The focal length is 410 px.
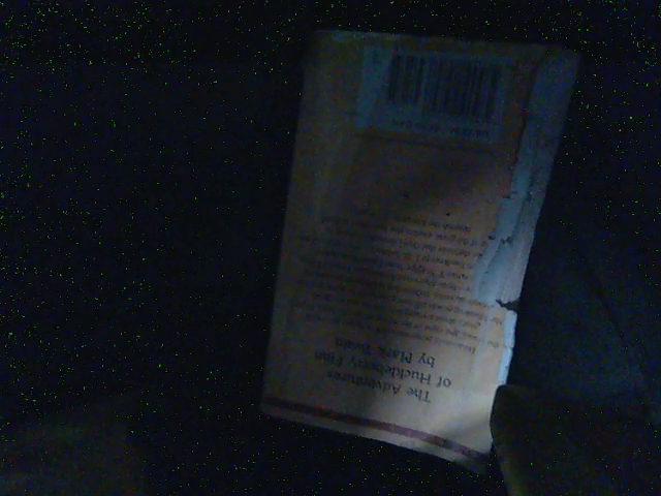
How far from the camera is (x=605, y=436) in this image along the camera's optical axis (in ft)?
0.233

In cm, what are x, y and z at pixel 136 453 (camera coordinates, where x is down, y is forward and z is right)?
(3.9, 7.9, -3.8)

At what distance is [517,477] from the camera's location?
3.21 inches

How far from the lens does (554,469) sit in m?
0.069

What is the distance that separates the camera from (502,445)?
88 mm

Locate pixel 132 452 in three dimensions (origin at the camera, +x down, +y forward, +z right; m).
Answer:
(0.038, 0.077, -0.038)

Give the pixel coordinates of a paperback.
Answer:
(413, 237)

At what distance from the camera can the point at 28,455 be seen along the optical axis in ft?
0.228

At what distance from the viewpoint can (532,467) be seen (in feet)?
0.251

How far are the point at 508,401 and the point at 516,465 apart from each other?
0.012 meters

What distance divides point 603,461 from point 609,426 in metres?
0.016

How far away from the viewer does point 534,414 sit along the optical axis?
0.253 feet

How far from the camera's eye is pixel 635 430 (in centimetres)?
7.1
